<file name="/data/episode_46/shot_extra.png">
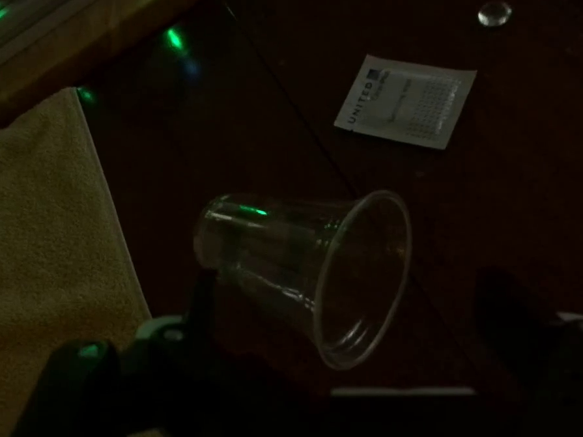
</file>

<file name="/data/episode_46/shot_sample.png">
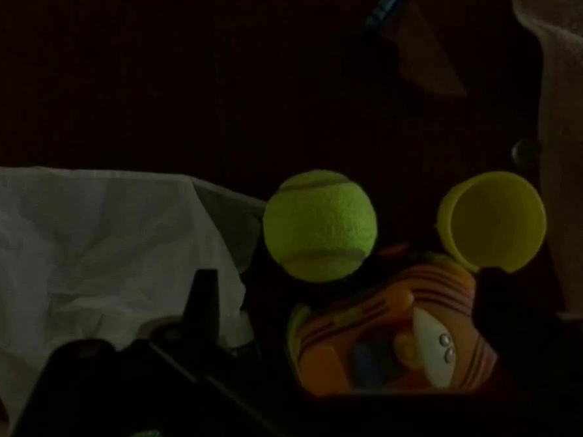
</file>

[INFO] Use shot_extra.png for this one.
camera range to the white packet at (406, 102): 325 millimetres
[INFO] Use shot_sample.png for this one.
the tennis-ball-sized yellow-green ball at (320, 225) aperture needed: 61 millimetres
